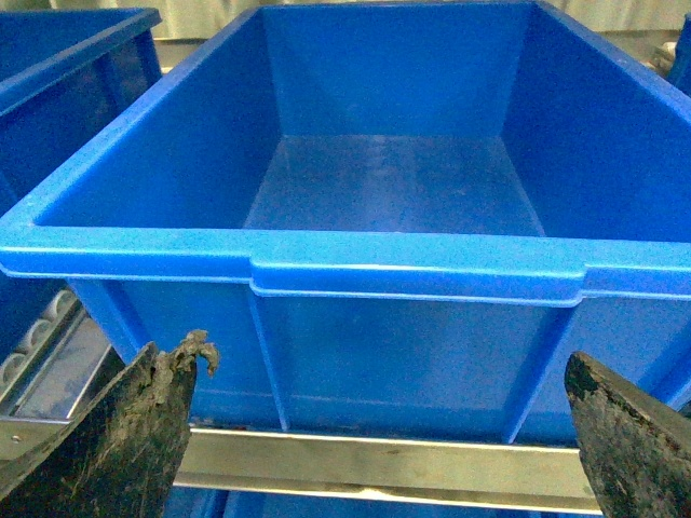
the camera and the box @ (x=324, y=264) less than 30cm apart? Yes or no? yes
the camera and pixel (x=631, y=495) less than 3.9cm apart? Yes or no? no
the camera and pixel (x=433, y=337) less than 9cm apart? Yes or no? no
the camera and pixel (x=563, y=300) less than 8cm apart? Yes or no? no
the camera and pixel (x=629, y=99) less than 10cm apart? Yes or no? no
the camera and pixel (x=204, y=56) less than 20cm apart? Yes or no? no
